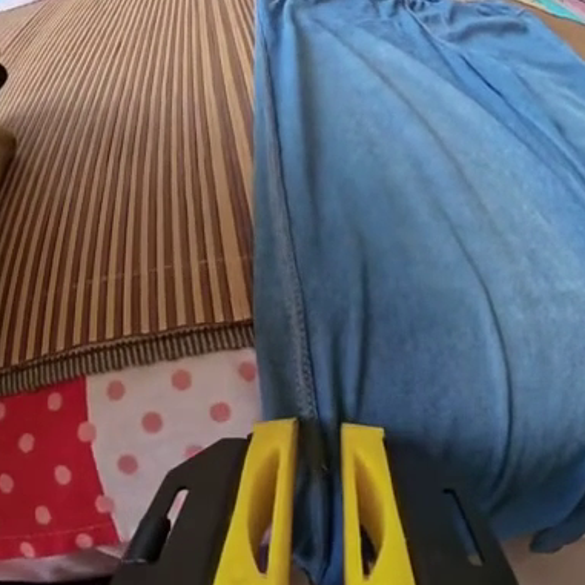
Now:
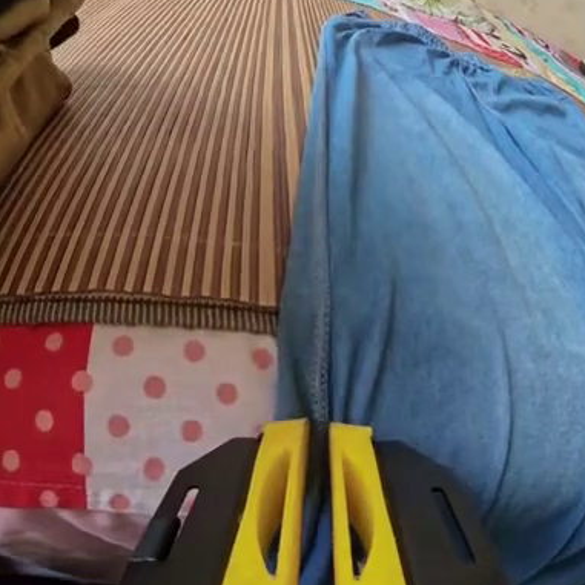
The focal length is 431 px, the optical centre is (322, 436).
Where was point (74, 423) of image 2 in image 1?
[88, 470]
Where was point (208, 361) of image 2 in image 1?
[196, 386]
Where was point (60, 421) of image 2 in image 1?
[76, 471]
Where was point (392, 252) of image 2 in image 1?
[359, 230]
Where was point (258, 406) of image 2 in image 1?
[250, 417]
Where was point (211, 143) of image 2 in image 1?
[160, 159]
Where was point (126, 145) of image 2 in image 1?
[80, 184]
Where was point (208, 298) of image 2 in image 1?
[184, 326]
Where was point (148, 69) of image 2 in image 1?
[86, 95]
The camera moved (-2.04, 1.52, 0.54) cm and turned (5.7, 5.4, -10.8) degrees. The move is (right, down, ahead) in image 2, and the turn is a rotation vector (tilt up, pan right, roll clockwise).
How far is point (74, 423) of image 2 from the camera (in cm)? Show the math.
Same point in image 1: (88, 470)
Lens distortion: too large to triangulate
Depth ≈ 15.0 cm
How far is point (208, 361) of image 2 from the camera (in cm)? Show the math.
Same point in image 1: (196, 386)
Lens distortion: small
Without the rotation = (196, 386) rotated by (-5.7, -5.4, 10.8) degrees = (160, 401)
Shift in x = 160 − 208 = -48 px
Pixels from centre = 160 − 322 = -162 px
Depth = (focal length × move right − pixels from centre × move ahead) / shift = (431 × (-2.04) − (-162) × 0.54) / (-48) = (-879.24 − (-87.48)) / (-48) = -791.76 / (-48) = 16.5 cm
